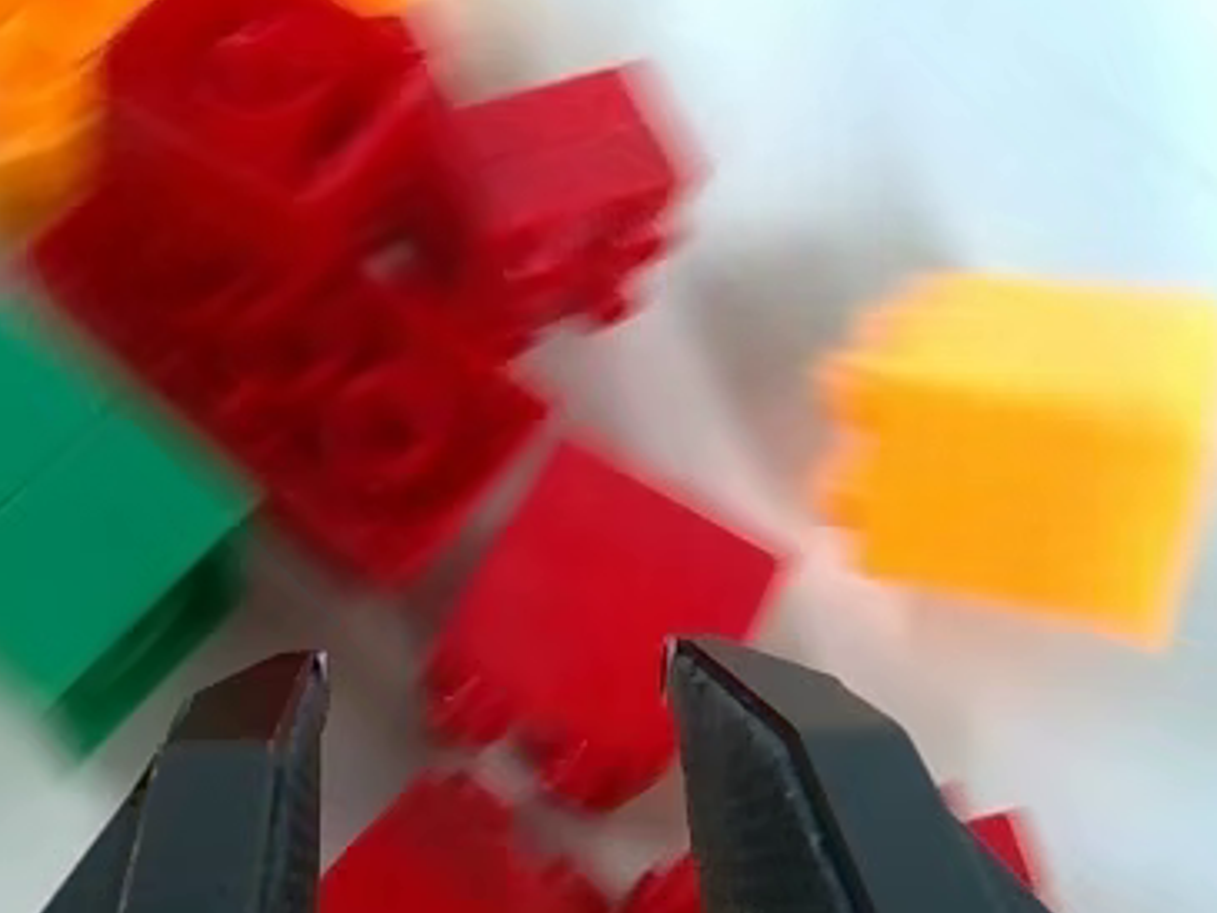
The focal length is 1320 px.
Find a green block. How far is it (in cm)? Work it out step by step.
Pixel: (101, 571)
Endpoints: (3, 671), (213, 461)
Span in pixels = √((213 - 3)² + (671 - 461)²) = 297 px
Physical span ≈ 3.1 cm
Depth = focal length × physical span / span in pixels = 1320 × 3.1 / 297 = 13.8 cm
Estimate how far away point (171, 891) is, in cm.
6.8
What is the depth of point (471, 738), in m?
0.141
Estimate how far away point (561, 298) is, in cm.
16.8
